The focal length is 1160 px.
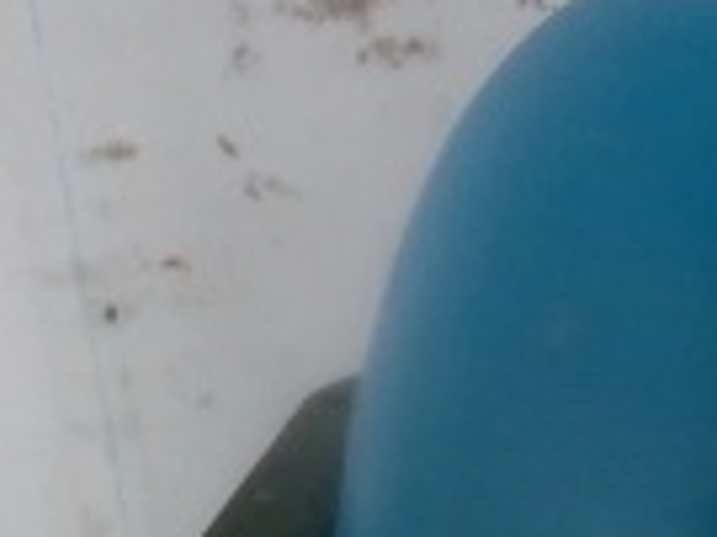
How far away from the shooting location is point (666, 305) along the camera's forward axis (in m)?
0.069

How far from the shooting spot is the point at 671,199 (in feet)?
0.236

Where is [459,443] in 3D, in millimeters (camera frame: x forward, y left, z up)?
(72, -6, -11)

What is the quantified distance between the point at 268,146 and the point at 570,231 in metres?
0.167

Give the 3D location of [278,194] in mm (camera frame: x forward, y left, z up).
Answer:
(238, 14, 14)

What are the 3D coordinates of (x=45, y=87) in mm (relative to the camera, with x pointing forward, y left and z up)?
(246, 58, 34)

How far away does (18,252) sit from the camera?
253 mm

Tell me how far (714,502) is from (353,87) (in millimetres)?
176

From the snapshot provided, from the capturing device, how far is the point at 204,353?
0.247 m

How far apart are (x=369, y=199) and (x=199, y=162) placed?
34mm

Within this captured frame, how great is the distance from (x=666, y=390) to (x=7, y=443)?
215 millimetres

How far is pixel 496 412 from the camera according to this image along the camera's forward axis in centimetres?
7.1

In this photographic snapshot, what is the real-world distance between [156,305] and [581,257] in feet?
0.601

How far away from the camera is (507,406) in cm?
7.1

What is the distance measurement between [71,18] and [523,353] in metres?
0.190

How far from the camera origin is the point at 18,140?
0.817 feet

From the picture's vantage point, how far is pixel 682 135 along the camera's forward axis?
74 mm

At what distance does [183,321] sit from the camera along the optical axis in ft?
0.809
